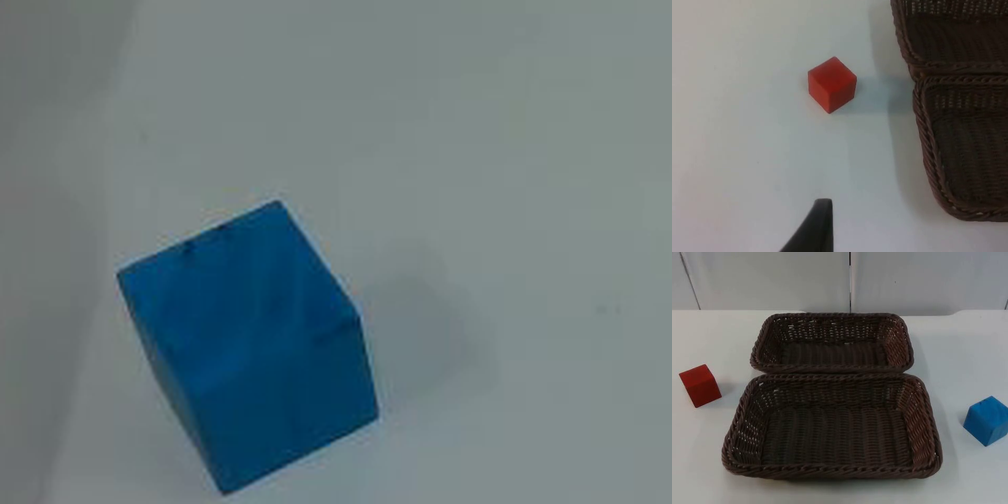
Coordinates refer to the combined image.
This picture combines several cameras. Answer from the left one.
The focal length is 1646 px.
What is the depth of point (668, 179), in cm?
52.1
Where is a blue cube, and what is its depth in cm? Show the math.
Position in the image: (253, 347)
Endpoints: (204, 233), (308, 453)
Size in pixels = sqrt((308 - 204)**2 + (453 - 233)**2) = 243 px
Physical size ~ 6.7 cm
Depth = focal length * physical size / size in pixels = 1646 * 6.7 / 243 = 45.4 cm
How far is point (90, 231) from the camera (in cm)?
51.5
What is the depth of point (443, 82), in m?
0.552
